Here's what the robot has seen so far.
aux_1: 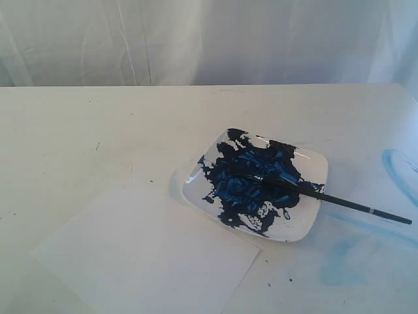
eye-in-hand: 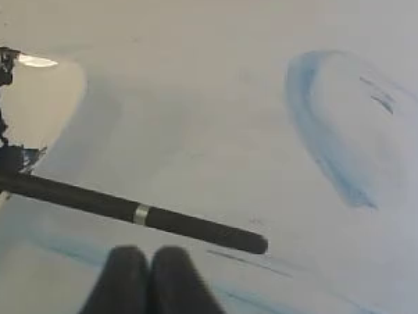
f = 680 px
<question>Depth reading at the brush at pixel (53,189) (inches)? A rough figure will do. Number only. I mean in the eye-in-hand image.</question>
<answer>13</answer>
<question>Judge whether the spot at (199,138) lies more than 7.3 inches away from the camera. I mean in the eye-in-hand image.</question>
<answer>yep</answer>
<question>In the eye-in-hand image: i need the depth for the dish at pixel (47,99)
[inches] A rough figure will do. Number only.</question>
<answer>17</answer>
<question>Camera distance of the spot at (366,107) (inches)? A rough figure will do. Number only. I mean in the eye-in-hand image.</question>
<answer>17</answer>
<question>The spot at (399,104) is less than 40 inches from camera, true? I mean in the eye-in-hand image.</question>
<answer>yep</answer>
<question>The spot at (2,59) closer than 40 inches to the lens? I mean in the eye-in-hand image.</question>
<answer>yep</answer>
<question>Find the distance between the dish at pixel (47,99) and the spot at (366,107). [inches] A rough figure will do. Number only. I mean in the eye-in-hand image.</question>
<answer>8</answer>
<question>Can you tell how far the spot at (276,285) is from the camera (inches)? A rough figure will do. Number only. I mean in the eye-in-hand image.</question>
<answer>13</answer>
